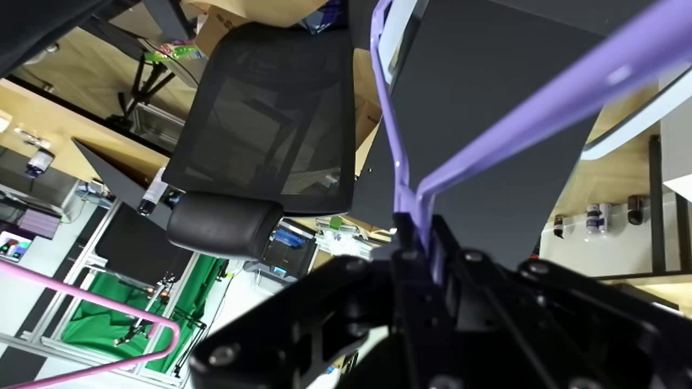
The spot at pixel (240, 53) to the spot at pixel (426, 168), how far, in centimeters? Answer in a sentence. The direct distance between the spot at pixel (240, 53) and the spot at pixel (426, 168) works out to 61.1 centimetres.
Can you see the dark panel? Return a boolean. True
